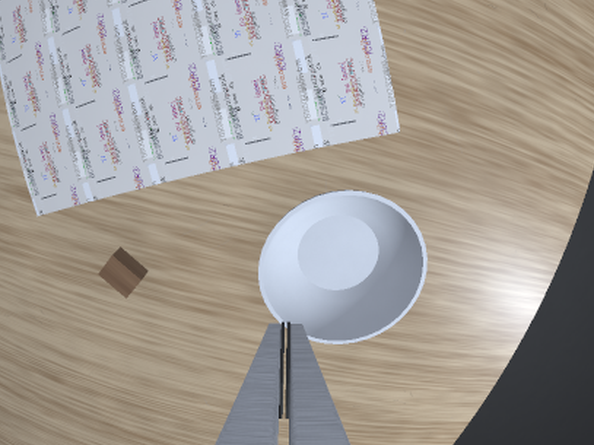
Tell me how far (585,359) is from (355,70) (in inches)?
84.71

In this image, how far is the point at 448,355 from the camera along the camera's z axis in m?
0.317

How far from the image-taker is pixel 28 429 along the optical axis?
1.172 feet

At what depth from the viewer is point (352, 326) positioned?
270 millimetres

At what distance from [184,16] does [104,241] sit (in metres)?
0.182

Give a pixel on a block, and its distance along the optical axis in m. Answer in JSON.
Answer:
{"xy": [123, 272], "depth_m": 0.262}

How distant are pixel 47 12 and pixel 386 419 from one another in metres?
0.480

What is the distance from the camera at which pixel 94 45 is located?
0.222 metres

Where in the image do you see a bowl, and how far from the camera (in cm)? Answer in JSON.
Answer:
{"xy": [343, 266], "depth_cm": 27.8}

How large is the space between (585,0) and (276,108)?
289mm

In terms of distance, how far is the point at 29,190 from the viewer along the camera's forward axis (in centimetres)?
25.5

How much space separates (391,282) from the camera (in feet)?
0.888

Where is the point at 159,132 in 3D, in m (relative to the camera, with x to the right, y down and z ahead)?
(-0.096, -0.063, 0.245)

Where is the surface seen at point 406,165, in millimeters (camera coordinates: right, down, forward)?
(79, -40, 258)

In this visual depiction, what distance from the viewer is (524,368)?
1.475 meters

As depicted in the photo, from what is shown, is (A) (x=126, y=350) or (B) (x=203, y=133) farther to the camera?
(A) (x=126, y=350)

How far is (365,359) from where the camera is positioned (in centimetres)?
31.3
